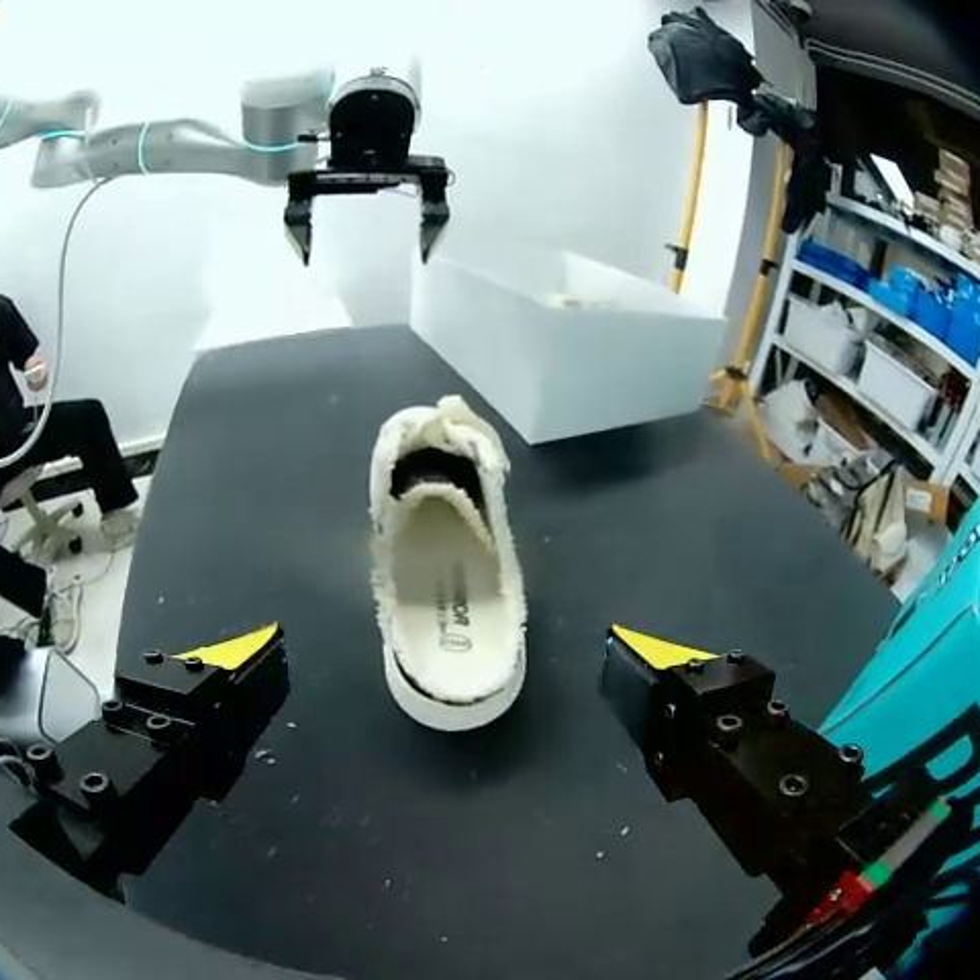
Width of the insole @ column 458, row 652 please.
About 2.1 inches.
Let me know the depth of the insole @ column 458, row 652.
About 7.8 inches.
